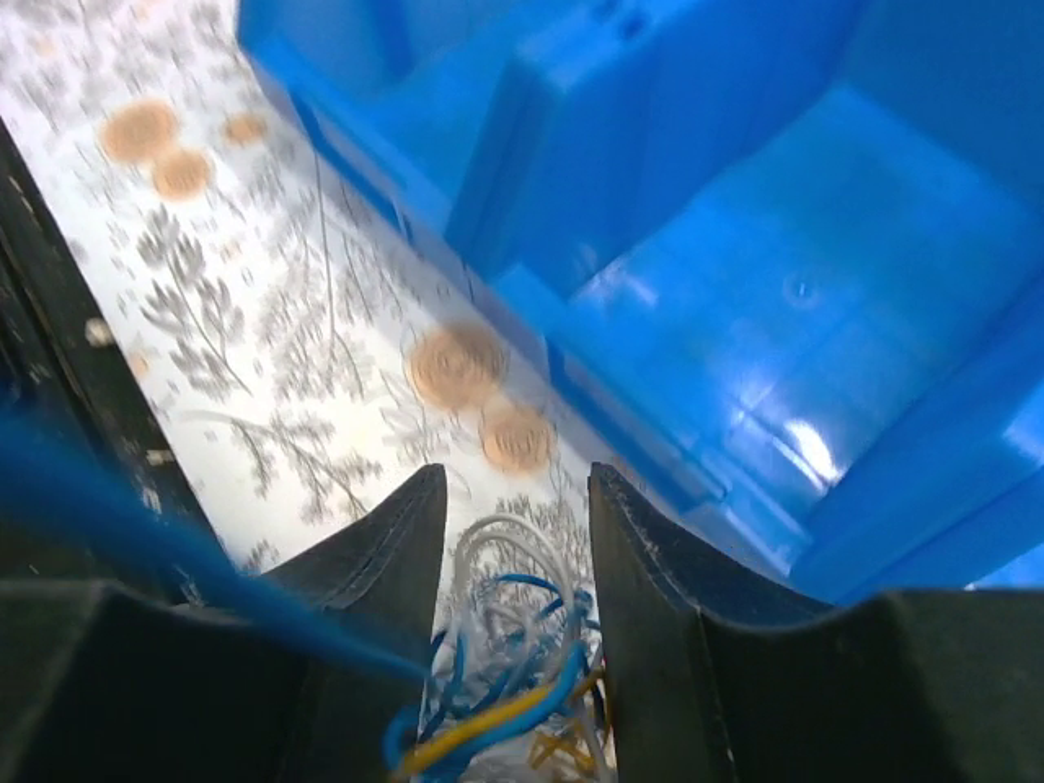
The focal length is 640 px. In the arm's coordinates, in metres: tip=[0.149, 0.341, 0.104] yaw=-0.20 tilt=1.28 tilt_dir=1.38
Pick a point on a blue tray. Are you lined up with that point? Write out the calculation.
Blue tray: pixel (734, 327)
Going straight down, the gripper lands at: (531, 552)
Gap right in the image ≈ 0.084 m
Gap up in the image ≈ 0.091 m
Image right, in the arm's axes = (cos(yaw), sin(yaw)) = (cos(-0.20), sin(-0.20)) = (0.980, -0.199)
Image up, in the arm's axes = (-sin(yaw), cos(yaw)) = (0.199, 0.980)
Move = gap right × image right + gap up × image up = 0.084 × (0.980, -0.199) + 0.091 × (0.199, 0.980) = (0.100, 0.072) m
Target = tip + move = (0.149, 0.341) + (0.100, 0.072) = (0.249, 0.413) m
Distance to move = √(0.100² + 0.072²) = 0.123 m
Lined up (within 0.02 m)? 0.123 ≥ 0.02, so no
